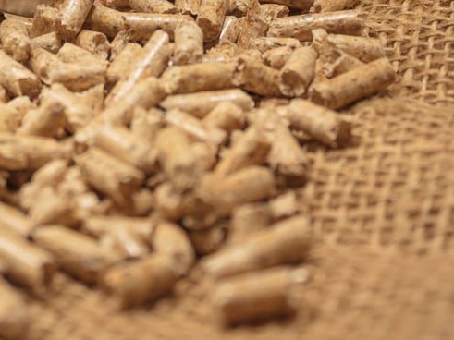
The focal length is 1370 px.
> Figure out the length of the fuel pellet at <262, 248>. Answer in millimetres. Format: JSON
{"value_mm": 20}
> How far back from the lens is the fuel pellet at <262, 248> in millimetres? Format: JSON
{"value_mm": 243}
> Width of the fuel pellet at <262, 248> please. Answer in millimetres. Format: JSON
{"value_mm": 6}
